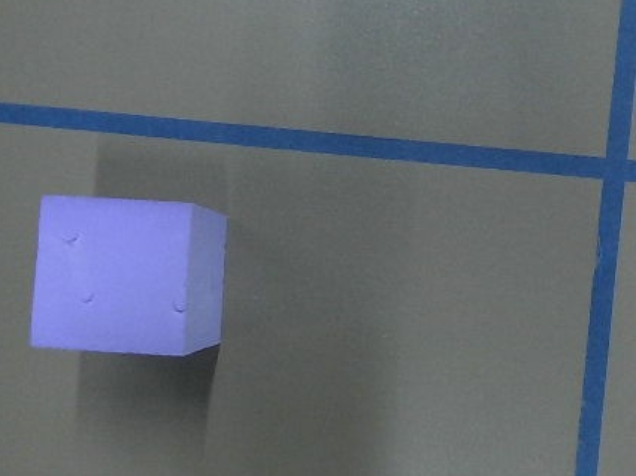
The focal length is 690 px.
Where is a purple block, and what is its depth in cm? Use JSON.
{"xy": [126, 278], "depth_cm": 27.0}
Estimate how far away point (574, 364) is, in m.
0.321
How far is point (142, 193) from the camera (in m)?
0.333
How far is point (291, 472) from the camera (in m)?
0.325
